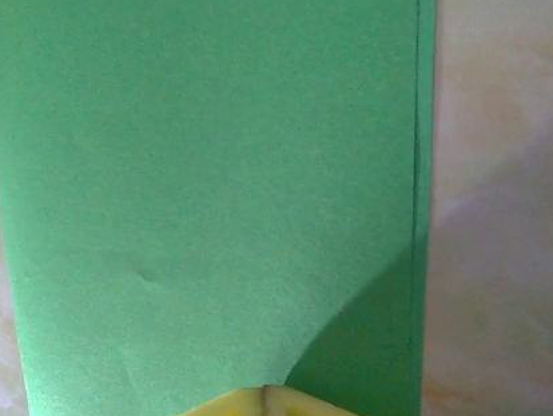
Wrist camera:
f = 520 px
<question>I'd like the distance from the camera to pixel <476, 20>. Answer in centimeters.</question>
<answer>It's about 6.4 cm away.</answer>
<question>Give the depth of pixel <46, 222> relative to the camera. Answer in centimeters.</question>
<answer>I'd say 12.2 cm.</answer>
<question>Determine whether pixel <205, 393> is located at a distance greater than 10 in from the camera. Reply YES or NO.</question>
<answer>NO</answer>
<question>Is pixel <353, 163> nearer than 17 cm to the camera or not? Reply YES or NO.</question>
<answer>YES</answer>
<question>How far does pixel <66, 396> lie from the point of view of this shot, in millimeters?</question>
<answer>132 mm, roughly.</answer>
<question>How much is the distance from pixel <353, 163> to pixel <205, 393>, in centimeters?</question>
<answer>Around 5.7 cm, point to point.</answer>
